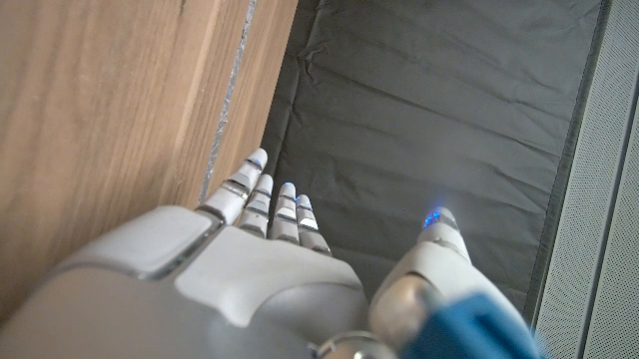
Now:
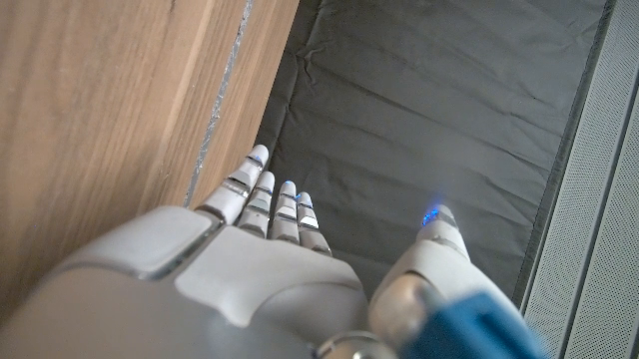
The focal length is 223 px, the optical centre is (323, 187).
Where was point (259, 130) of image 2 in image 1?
[264, 134]
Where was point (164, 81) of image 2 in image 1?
[175, 86]
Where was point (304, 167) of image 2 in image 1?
[310, 167]
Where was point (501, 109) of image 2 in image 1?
[506, 97]
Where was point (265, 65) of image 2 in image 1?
[267, 68]
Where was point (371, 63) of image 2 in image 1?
[373, 60]
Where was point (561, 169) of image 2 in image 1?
[571, 154]
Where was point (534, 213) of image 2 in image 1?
[546, 201]
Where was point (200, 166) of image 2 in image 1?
[211, 171]
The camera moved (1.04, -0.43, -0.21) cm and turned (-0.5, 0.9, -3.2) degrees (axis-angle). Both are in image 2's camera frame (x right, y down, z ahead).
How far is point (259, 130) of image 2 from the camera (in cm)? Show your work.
Same point in image 1: (264, 134)
Lens distortion: small
Corrected for the turn = (264, 134) rotated by (0.5, -0.9, 3.2) degrees = (263, 128)
Shift in x = 263 - 259 = 4 px, too small to triangulate
Estimated depth ~ 53.0 cm
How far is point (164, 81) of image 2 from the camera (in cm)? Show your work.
Same point in image 1: (175, 86)
Lens distortion: small, but non-square pixels can throw off triangulation
Estimated depth ~ 17.3 cm
